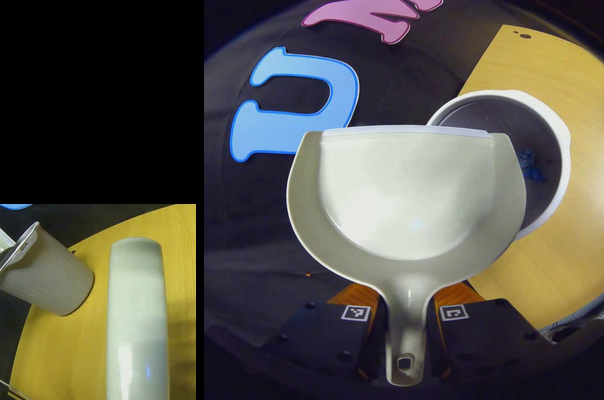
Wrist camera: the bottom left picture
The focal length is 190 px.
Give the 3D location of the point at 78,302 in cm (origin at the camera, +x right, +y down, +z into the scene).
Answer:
(-5.3, 0.0, 50.8)

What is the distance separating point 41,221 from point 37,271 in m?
0.276

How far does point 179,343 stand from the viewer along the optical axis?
28.2 cm

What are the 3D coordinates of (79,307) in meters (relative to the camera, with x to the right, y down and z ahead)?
(-0.052, 0.017, 0.525)

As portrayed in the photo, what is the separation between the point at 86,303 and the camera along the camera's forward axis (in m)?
0.512

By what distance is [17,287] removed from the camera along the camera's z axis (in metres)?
0.430

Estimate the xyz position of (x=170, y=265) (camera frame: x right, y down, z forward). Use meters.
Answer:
(0.156, -0.099, 0.387)

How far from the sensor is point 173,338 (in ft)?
0.962

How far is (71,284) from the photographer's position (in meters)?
0.487

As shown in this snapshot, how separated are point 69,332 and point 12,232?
47.7 centimetres

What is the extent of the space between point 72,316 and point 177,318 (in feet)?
1.010

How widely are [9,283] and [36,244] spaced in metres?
0.119

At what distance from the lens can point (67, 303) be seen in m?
0.501

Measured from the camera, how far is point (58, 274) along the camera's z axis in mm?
463

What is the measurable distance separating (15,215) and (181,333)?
2.077 ft

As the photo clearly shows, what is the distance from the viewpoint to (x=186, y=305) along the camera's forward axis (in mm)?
311

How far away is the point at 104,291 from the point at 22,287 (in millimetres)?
210

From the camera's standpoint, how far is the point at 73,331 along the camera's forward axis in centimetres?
49.2
